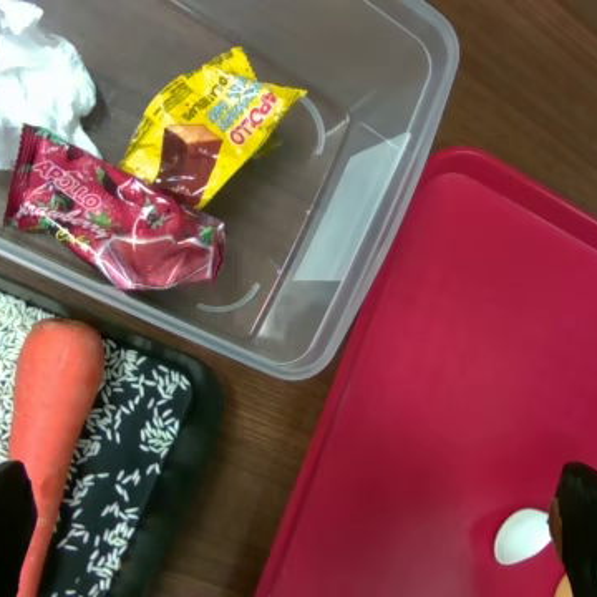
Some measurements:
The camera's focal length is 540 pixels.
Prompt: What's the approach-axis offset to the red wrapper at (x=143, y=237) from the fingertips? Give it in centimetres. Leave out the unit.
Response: 17.7

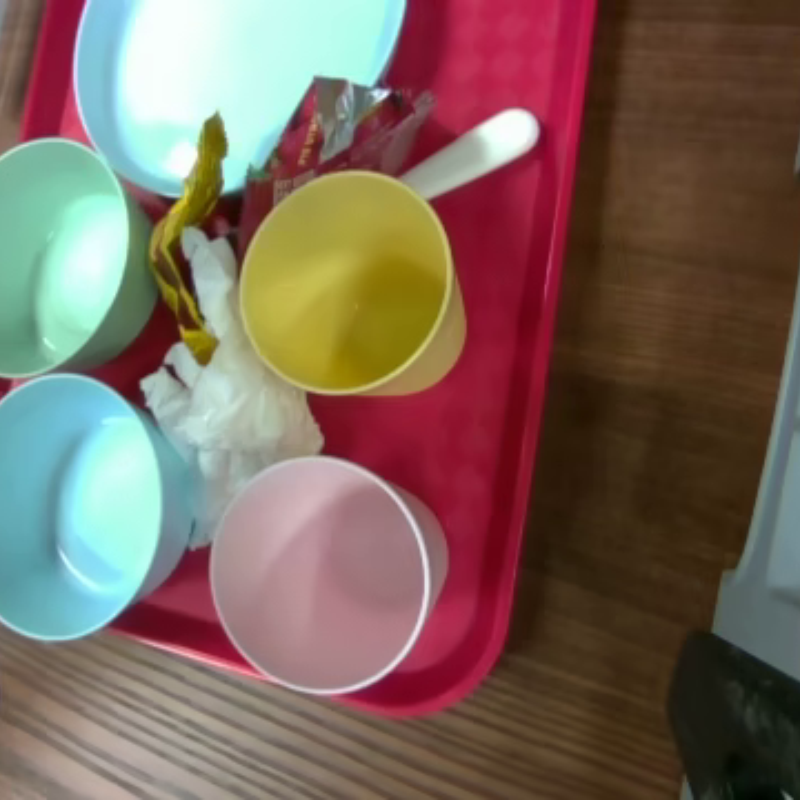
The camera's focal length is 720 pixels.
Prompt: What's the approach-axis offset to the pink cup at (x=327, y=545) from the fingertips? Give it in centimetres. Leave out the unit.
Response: 18.1

